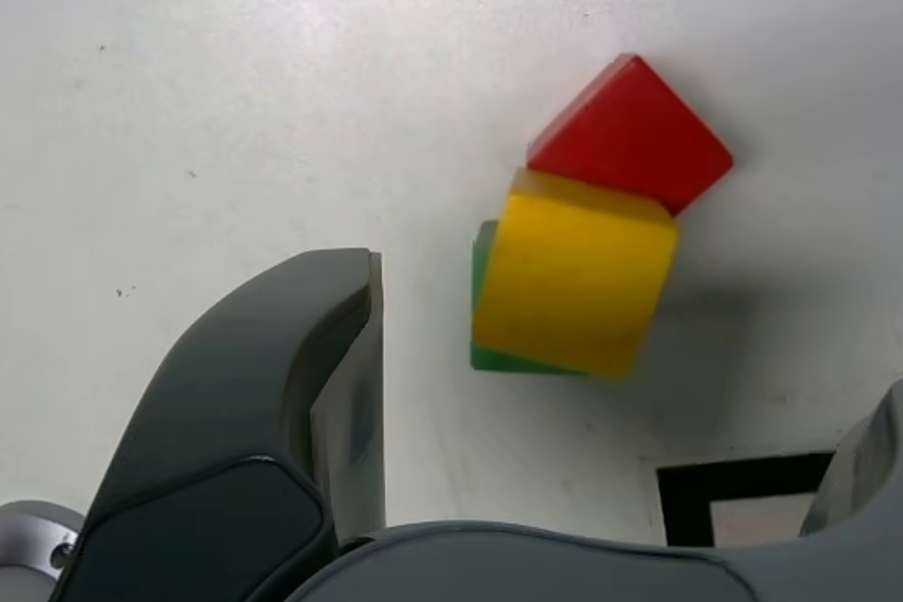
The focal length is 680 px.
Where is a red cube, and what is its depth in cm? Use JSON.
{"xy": [630, 133], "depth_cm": 20.0}
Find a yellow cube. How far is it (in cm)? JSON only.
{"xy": [576, 273], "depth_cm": 19.1}
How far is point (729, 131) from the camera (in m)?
0.208
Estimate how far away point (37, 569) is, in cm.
33.2
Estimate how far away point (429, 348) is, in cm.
26.3
